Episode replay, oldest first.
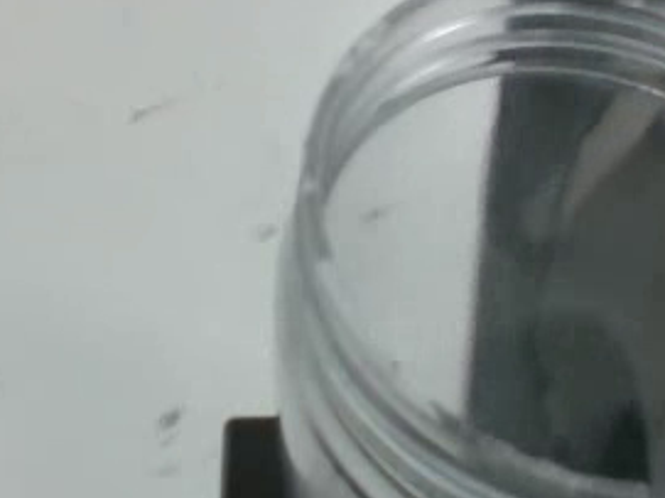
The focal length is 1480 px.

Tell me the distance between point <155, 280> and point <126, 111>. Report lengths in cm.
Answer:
Approximately 8.4 cm.
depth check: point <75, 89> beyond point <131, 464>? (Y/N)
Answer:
Y.
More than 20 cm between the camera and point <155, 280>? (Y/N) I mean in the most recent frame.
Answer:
Y.
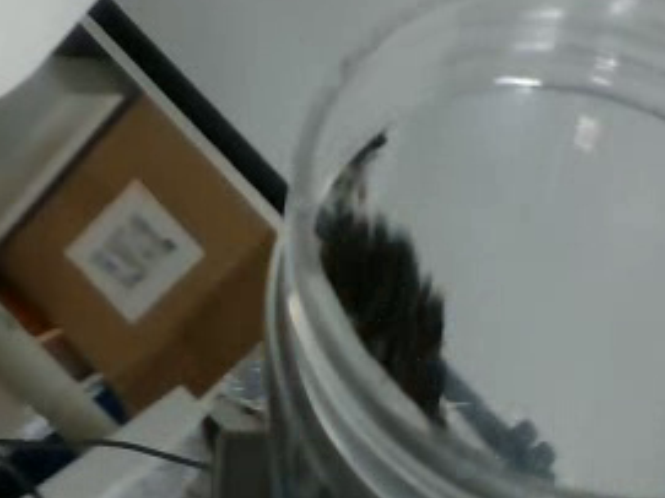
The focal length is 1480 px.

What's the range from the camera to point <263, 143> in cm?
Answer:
It's about 121.4 cm away.
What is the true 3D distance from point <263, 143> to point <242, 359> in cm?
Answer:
27.8 cm
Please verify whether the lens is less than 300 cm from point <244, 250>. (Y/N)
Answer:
Y.
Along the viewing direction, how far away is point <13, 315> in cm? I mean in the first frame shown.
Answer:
It's roughly 50.7 cm from the lens.
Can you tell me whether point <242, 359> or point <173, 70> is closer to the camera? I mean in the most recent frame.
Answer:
Point <173, 70> is nearer.
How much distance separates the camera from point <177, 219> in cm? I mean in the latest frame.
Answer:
Maybe 140.4 cm.
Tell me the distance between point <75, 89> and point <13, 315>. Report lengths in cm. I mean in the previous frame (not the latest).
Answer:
Roughly 11.6 cm.
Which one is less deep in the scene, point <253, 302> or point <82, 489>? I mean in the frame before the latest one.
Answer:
Point <82, 489> is closest.
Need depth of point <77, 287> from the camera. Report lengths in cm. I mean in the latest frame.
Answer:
Roughly 145.2 cm.
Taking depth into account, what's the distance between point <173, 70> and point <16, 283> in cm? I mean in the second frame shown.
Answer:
The distance is about 56.3 cm.
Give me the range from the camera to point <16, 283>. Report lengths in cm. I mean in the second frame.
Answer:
Its depth is about 147.3 cm.
